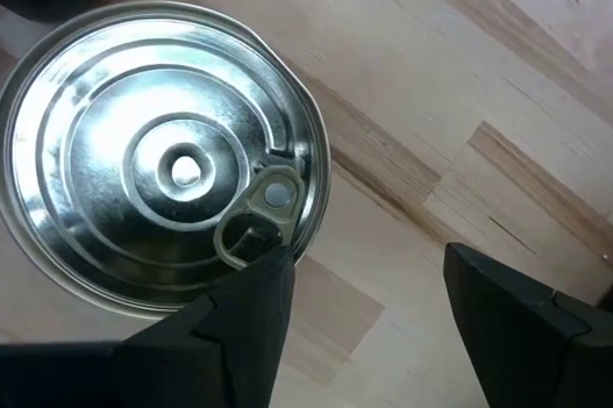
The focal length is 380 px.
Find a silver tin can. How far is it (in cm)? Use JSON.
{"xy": [161, 155], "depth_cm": 13.9}
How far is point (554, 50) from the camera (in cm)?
15.4
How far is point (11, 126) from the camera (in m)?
0.124
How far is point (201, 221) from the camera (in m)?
0.143
